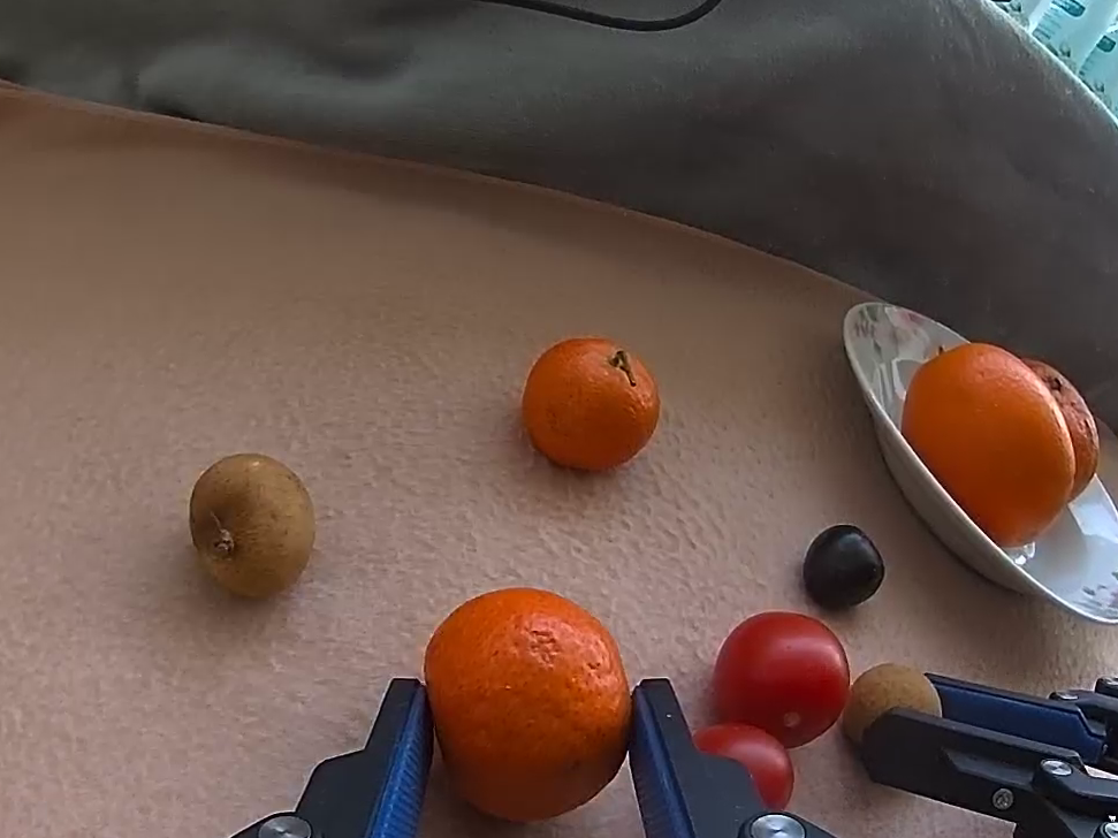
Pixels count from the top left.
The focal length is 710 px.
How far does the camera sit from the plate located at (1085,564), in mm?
241 millimetres, roughly.
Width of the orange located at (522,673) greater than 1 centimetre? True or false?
true
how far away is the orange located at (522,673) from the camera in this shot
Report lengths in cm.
Roughly 10.7 centimetres.
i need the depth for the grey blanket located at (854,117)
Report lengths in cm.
Approximately 23.9 centimetres.
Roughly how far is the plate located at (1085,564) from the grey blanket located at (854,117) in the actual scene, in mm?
Around 216 millimetres, point to point.
